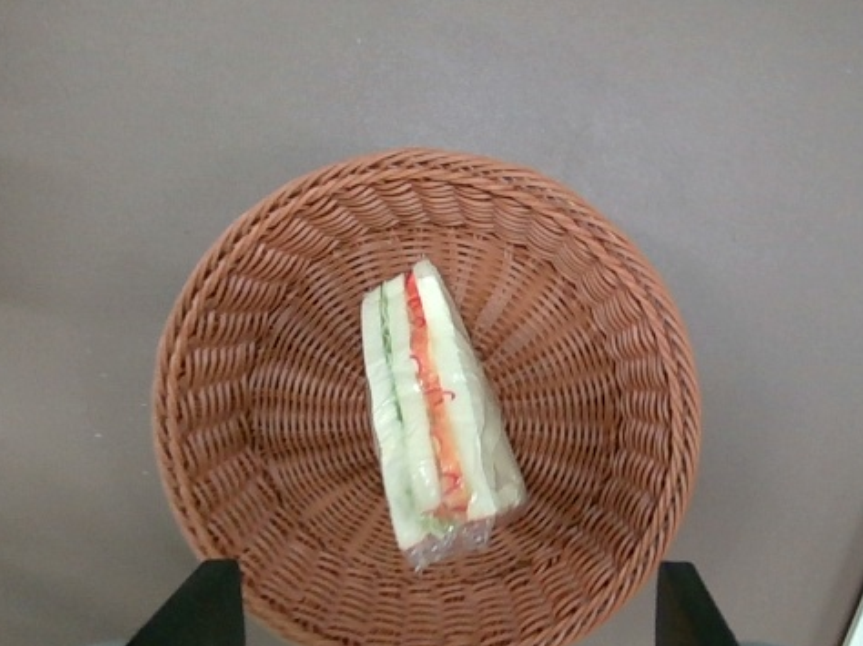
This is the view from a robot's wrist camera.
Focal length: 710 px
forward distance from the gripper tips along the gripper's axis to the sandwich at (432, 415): 16.8 centimetres
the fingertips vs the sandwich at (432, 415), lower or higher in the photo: lower
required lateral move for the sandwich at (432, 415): left
